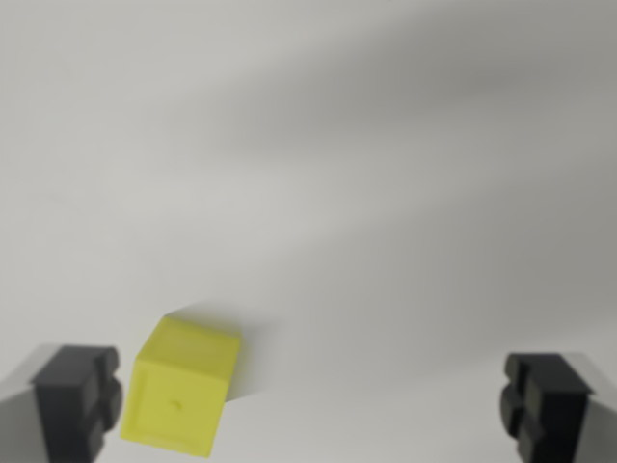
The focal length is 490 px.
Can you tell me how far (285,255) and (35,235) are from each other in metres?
0.156

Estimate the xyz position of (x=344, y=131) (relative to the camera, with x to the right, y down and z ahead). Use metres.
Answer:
(0.017, -0.060, 0.290)

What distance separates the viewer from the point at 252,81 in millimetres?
282

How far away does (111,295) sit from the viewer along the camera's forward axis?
1.038 ft

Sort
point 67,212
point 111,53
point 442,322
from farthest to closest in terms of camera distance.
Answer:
point 442,322, point 67,212, point 111,53

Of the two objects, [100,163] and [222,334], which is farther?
[222,334]

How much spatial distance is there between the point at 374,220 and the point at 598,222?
139 mm

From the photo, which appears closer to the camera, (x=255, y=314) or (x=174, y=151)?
(x=174, y=151)

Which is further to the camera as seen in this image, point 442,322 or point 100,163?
point 442,322

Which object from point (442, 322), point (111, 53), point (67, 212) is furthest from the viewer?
point (442, 322)

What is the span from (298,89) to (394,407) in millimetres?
222

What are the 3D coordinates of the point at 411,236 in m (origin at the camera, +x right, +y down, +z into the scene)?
(0.060, 0.002, 0.308)

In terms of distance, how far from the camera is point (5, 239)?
1.003 feet

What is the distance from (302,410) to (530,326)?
0.164 metres

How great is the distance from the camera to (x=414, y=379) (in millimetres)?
335

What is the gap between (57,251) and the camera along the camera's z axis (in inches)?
12.13

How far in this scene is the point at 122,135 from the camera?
28.9 cm

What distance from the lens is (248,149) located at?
0.292 metres

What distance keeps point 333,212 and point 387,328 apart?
3.44 inches

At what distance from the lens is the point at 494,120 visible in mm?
289

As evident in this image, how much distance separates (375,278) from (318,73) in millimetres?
131

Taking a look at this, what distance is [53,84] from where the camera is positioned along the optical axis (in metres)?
0.281

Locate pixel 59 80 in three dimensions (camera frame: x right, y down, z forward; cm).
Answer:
(-14.7, -8.7, 28.1)
